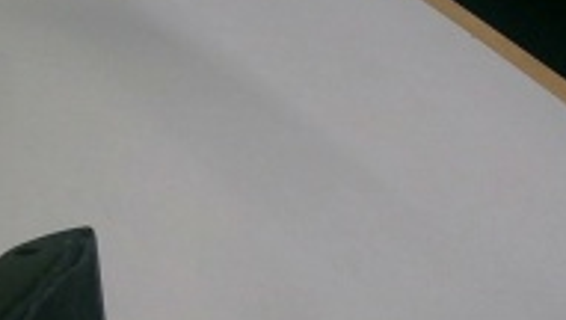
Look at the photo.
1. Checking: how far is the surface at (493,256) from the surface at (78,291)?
about 22.8 cm
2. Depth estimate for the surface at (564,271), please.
about 28.5 cm
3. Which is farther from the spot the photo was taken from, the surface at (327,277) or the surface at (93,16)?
the surface at (93,16)
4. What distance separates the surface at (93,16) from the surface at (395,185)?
about 16.5 cm
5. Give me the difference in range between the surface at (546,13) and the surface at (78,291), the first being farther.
about 168.4 cm
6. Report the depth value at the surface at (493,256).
about 27.6 cm
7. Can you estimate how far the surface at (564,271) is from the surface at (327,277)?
about 12.4 cm
